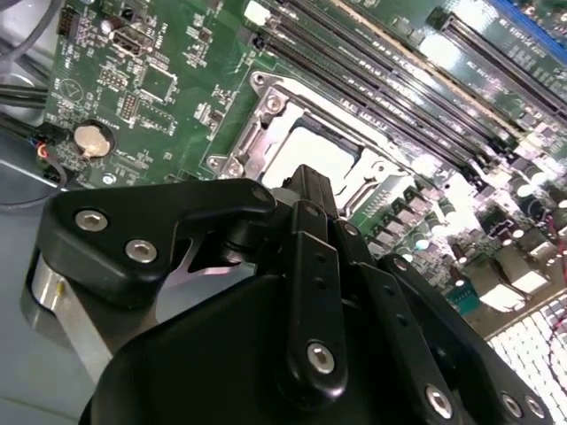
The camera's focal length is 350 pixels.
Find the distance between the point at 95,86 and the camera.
Roughly 18.8cm.

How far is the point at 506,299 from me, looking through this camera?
Roughly 22.1cm.

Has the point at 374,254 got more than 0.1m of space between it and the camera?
Yes.

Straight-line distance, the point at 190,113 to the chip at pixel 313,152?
Roughly 7.1cm.

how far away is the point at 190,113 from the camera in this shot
Roughly 19.4cm.

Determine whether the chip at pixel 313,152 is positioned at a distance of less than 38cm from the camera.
Yes.

